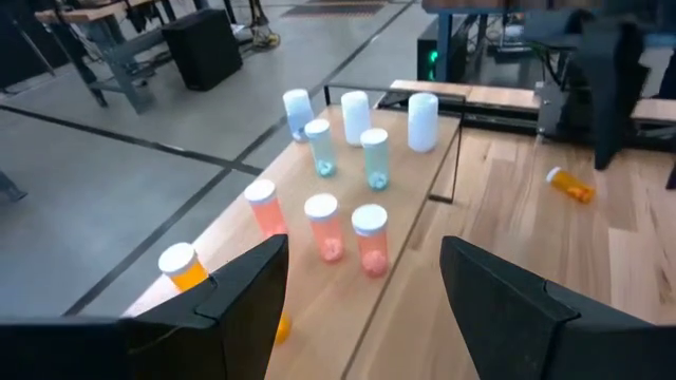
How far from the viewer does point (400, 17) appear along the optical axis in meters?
4.077

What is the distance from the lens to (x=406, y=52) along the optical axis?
3.259 meters

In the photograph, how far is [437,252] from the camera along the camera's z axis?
1.552ft

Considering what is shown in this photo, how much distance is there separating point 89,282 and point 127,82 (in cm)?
206.7

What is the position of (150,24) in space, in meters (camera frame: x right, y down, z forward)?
(-1.938, -1.719, 3.462)

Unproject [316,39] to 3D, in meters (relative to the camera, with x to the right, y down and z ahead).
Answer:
(-0.275, -1.770, 3.936)

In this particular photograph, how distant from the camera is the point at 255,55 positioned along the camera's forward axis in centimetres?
381.7

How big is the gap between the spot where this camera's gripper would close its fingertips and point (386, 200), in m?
0.248

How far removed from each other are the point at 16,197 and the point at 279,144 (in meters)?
1.820

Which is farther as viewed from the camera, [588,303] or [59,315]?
[59,315]

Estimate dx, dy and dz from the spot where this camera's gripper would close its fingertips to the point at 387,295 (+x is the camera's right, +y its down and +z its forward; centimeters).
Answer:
(5.0, 11.1, 32.6)

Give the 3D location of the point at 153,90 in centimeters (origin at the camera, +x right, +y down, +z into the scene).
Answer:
(-189.6, -104.4, 345.4)

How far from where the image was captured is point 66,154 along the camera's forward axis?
269.9 cm

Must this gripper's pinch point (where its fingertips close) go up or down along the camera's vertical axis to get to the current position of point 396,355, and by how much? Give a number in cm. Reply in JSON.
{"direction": "down", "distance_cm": 16.2}

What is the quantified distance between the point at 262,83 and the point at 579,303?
133.71 inches

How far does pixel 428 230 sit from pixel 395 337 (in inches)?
6.72

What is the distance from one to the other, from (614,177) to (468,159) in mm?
218

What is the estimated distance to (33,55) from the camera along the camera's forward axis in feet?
12.846

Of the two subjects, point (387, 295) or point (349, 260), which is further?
point (387, 295)

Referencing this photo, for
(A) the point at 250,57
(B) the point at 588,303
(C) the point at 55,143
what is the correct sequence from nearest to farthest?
1. (B) the point at 588,303
2. (C) the point at 55,143
3. (A) the point at 250,57

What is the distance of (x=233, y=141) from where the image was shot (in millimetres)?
2501

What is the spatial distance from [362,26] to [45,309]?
3859mm

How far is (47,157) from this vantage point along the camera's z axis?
2.694 metres

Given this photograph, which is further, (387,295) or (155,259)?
(155,259)

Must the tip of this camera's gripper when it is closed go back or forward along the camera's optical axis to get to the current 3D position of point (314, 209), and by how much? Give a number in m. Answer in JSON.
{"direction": "forward", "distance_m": 0.160}

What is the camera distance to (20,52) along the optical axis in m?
3.820

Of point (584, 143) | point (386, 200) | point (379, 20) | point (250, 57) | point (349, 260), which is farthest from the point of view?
point (379, 20)
